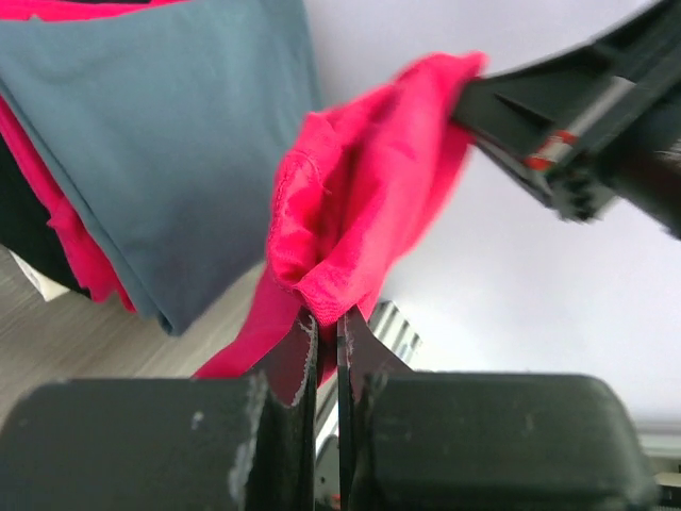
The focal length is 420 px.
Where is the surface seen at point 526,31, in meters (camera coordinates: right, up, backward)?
(0.149, 0.183, -0.334)

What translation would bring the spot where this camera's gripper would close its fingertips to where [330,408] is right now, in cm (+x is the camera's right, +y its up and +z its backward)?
(-1.0, -16.2, -35.0)

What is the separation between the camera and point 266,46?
35.6cm

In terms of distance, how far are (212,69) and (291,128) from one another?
85 mm

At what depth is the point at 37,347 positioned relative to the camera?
0.316 metres

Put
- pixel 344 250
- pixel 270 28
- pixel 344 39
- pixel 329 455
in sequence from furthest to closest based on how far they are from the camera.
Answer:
pixel 329 455, pixel 344 39, pixel 270 28, pixel 344 250

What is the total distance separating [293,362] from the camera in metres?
0.089

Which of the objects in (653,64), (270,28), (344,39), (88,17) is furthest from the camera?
(344,39)

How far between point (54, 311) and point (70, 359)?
40 mm

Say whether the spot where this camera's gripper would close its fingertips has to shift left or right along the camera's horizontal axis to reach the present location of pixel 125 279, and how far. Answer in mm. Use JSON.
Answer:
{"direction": "left", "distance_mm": 140}

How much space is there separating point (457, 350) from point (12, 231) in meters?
0.563

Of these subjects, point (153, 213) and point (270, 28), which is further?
point (270, 28)

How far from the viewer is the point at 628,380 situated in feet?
1.747

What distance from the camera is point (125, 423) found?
31mm

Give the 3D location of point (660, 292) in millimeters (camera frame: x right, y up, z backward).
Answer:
(331, -36, -429)

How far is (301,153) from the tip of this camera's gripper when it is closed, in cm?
5.9

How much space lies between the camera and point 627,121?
0.541 ft

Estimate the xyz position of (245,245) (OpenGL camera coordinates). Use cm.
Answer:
(-7.9, 1.0, -34.3)

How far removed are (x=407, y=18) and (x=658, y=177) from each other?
280 mm

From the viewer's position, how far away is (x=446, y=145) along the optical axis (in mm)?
234

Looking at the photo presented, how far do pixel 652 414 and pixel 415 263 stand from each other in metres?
0.381

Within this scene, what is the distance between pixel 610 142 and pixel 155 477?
0.660 ft

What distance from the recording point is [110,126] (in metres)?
0.257

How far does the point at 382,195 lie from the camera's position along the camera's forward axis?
156mm

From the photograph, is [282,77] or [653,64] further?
[282,77]

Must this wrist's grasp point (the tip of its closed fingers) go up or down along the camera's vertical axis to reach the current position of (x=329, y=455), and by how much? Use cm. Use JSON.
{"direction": "down", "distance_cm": 20.1}
